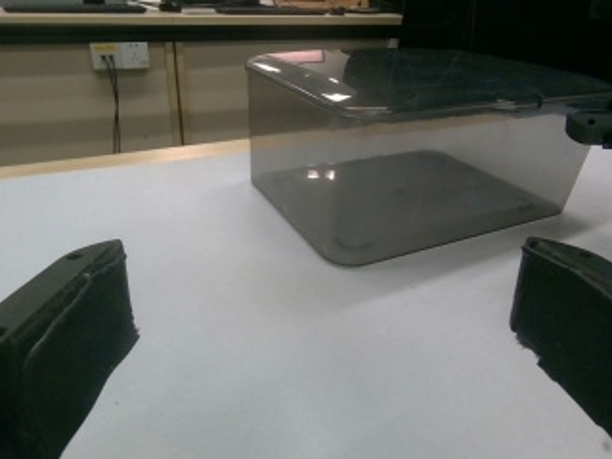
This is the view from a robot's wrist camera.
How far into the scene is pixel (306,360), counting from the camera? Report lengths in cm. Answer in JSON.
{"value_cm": 20}
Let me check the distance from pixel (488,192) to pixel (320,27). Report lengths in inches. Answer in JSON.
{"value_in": 43}
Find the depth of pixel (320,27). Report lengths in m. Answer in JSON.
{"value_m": 1.21}
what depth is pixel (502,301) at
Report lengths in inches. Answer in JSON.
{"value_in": 10}
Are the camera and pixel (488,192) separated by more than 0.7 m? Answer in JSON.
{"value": false}
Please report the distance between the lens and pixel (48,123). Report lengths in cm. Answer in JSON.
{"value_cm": 125}
